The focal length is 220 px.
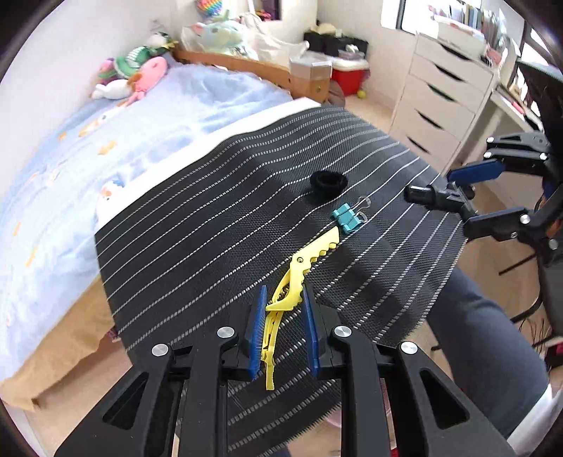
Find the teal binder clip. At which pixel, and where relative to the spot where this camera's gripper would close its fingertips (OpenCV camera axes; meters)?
(346, 219), offset (0.057, -0.052, 0.061)

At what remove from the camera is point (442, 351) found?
0.31 m

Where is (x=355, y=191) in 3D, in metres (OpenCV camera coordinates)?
(0.077, -0.051, 0.221)

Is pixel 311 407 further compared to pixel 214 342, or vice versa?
pixel 311 407

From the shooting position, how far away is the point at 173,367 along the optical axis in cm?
6.1

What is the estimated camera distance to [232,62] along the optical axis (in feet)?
1.56

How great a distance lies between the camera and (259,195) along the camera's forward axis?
0.22 meters

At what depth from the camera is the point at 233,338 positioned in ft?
0.25

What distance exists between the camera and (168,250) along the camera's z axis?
189mm

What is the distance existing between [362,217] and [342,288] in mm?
76

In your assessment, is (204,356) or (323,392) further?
(323,392)

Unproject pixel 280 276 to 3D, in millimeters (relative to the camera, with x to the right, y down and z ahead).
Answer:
(-3, 32, 176)

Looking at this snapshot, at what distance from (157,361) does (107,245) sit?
0.707 ft

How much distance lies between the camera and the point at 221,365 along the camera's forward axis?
0.06 metres

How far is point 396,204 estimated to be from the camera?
21.3 cm

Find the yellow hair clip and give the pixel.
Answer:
(299,277)

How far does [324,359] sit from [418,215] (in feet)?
0.67

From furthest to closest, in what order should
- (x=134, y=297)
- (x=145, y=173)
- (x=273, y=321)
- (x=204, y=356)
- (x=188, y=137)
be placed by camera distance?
(x=188, y=137) > (x=145, y=173) > (x=134, y=297) > (x=273, y=321) > (x=204, y=356)

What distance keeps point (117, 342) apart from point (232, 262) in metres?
0.75
